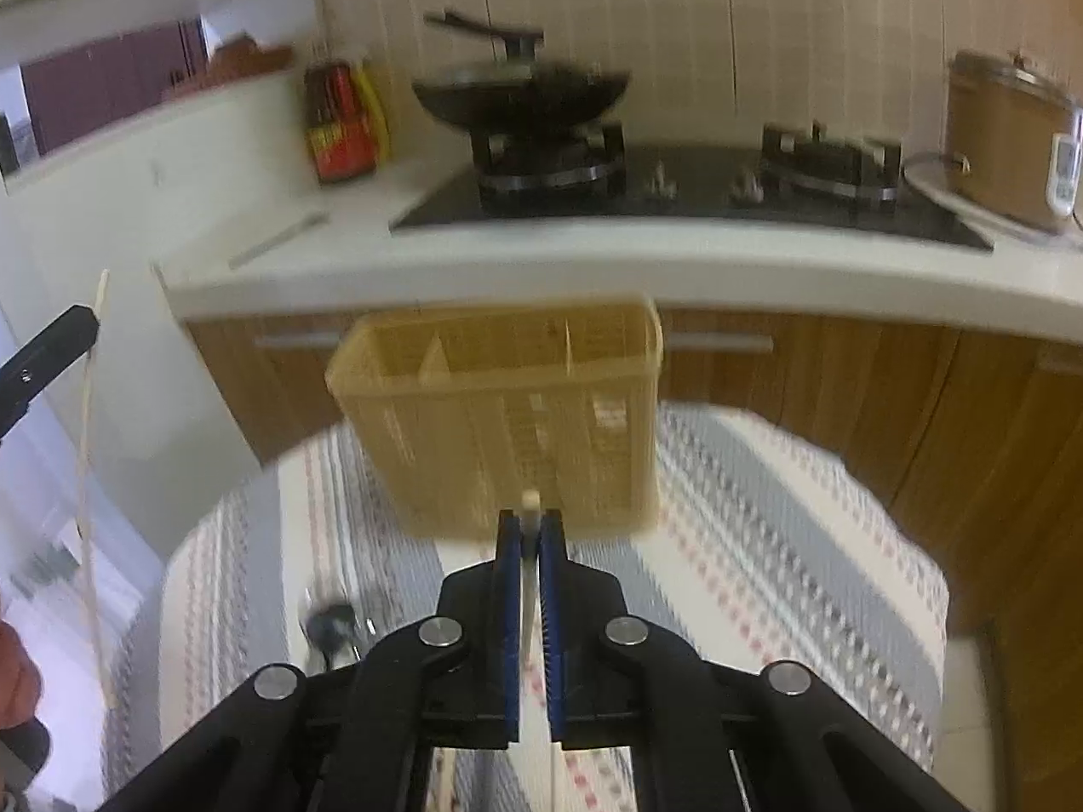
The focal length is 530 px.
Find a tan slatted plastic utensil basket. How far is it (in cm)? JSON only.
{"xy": [506, 420], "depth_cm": 28.2}
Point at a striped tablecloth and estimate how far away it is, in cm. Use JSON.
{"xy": [745, 574], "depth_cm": 30.3}
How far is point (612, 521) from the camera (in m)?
0.34
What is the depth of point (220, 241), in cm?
69.6
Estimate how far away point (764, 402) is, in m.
0.52
